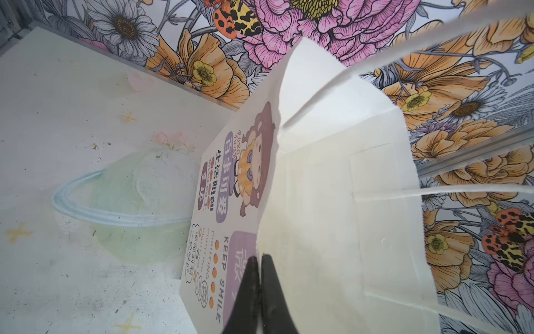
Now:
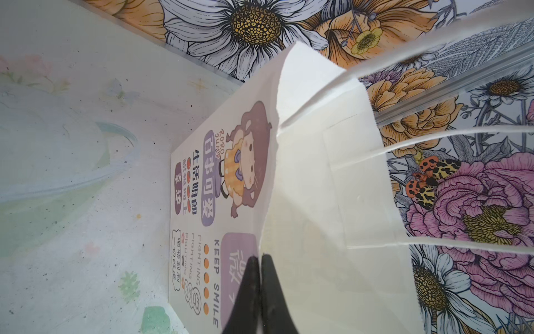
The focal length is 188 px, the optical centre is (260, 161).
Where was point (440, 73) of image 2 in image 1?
[505, 122]
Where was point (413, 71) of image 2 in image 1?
[472, 121]
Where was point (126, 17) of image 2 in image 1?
[225, 98]
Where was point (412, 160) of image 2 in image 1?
[485, 211]
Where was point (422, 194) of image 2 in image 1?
[505, 251]
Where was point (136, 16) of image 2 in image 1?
[231, 97]
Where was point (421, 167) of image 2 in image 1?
[499, 219]
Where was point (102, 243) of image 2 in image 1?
hidden
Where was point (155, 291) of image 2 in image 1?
hidden
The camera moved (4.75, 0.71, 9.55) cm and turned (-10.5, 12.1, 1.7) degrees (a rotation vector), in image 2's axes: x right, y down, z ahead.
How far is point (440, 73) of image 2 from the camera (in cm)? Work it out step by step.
Match in image 1: (505, 122)
Lens distortion: small, but non-square pixels can throw off triangulation
Depth by eye ≈ 53.5 cm
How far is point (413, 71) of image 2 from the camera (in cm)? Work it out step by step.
Match in image 1: (472, 121)
Lens distortion: small, but non-square pixels can throw off triangulation
Depth by eye ≈ 52.0 cm
